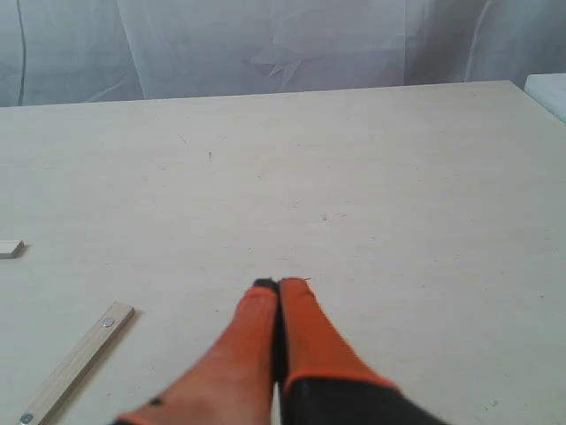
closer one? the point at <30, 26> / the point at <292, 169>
The point at <292, 169>

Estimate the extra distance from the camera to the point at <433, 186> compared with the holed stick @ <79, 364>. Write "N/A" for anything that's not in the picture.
149 millimeters

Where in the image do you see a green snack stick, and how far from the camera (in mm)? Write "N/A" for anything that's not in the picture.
N/A

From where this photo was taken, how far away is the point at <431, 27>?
699 millimeters

